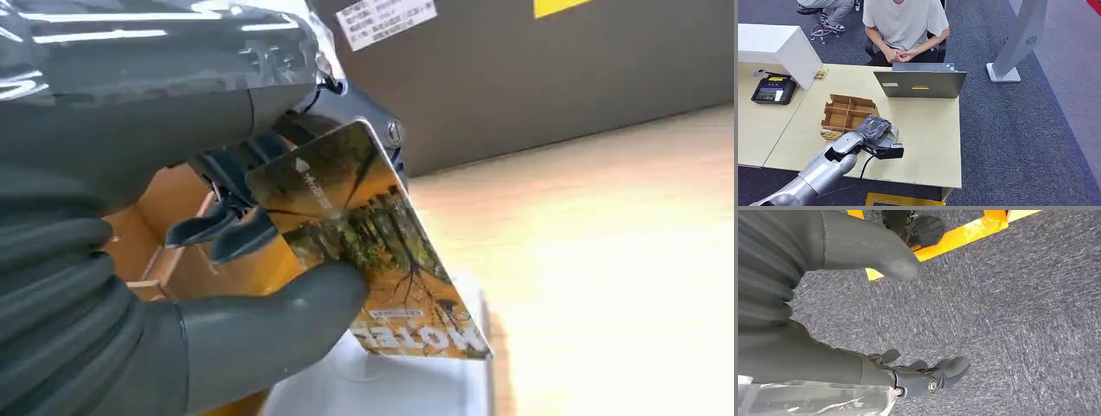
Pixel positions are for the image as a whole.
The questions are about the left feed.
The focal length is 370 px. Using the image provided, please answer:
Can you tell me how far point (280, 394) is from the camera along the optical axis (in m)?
0.152

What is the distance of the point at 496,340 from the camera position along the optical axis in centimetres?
17.7

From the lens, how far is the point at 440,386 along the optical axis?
0.440ft

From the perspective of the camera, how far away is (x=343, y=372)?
15.3 cm

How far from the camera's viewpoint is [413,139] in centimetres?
30.9

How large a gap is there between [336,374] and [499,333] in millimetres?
81

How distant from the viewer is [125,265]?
228 millimetres

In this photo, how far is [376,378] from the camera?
0.145 m

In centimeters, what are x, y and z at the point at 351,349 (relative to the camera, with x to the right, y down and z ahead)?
(-0.9, 6.0, 16.1)

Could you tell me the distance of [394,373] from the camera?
14.5 cm

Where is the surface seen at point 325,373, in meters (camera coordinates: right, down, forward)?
(-0.020, 0.068, 0.155)
